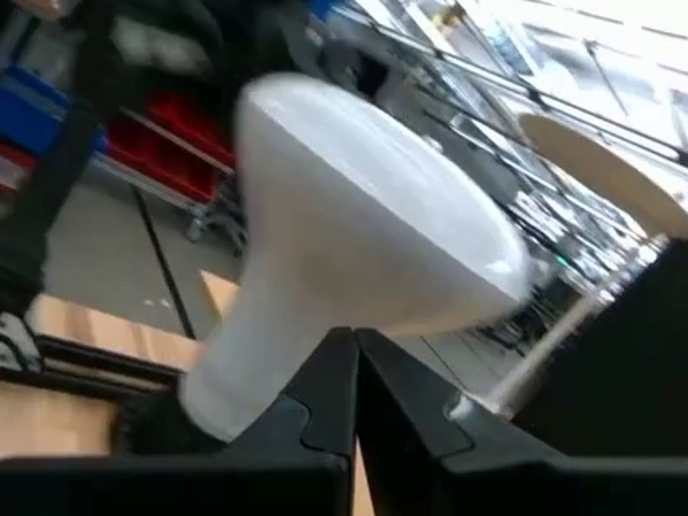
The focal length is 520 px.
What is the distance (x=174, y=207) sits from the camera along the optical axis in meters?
3.768

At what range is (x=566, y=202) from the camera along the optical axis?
18.411ft

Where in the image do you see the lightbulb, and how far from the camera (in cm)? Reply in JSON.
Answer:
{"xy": [340, 242], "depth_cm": 12.6}

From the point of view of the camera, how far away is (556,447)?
1266 millimetres

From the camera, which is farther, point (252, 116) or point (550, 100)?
point (550, 100)

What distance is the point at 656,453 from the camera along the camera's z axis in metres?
1.119

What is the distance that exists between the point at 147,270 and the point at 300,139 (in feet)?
9.516

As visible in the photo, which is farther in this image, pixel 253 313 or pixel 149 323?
pixel 149 323

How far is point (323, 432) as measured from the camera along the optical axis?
6.1 cm

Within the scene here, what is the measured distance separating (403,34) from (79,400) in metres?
5.239

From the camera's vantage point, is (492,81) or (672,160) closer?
(672,160)

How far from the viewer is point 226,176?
3.585m

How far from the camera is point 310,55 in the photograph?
25.6 centimetres

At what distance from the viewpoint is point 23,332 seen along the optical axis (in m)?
0.540

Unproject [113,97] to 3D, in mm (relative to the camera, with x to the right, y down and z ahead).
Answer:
(-99, -69, 212)

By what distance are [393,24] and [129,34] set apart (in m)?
5.497

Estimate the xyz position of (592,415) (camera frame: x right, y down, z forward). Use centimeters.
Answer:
(57.5, 36.6, 124.8)

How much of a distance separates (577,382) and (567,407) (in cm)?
6.5
